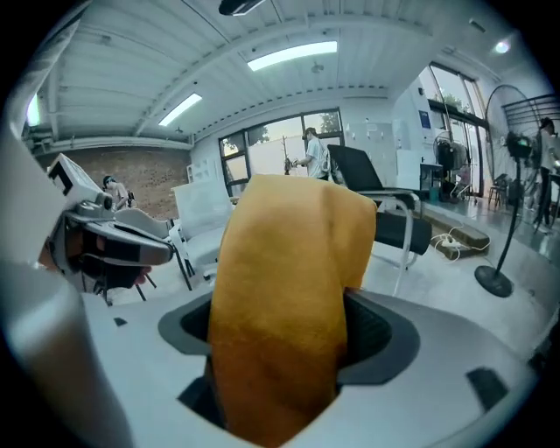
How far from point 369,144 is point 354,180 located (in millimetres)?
2279

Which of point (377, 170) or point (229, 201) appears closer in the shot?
point (229, 201)

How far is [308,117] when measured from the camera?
2.931 m

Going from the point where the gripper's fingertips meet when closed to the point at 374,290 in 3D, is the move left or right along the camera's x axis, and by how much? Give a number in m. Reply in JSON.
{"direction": "right", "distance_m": 0.657}

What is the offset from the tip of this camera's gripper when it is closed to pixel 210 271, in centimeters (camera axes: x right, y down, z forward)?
(-63.1, 36.8, 95.0)

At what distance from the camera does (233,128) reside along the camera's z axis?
336.8 cm

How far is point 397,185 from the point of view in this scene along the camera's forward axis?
7.077 feet

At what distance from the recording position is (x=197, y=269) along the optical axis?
4.309ft

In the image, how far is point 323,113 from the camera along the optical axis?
9.138 feet

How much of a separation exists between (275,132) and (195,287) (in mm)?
3920

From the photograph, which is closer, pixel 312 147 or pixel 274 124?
pixel 312 147

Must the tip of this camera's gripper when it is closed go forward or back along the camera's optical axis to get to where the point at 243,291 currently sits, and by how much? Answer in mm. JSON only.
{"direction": "back", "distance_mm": 32}

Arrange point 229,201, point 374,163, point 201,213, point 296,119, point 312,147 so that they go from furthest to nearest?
point 296,119, point 374,163, point 312,147, point 229,201, point 201,213

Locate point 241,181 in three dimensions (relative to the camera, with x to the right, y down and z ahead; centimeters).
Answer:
(-130.1, -134.7, 397.2)

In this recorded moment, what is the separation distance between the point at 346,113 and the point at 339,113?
0.733 ft

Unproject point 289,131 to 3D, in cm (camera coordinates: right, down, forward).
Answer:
(18.5, -252.3, 318.4)

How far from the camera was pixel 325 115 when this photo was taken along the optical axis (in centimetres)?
278.3

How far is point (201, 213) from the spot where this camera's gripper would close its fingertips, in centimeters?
117.2

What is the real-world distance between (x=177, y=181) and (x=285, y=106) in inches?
151.24

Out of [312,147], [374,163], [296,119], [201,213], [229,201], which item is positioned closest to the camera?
[201,213]

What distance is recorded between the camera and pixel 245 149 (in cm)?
359.5

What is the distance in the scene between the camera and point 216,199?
3.686ft

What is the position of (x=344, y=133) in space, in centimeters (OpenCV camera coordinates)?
(152.0, -223.4, 271.4)

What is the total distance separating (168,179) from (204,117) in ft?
6.779

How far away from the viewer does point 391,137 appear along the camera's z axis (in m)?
1.938

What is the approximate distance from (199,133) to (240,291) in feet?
17.413
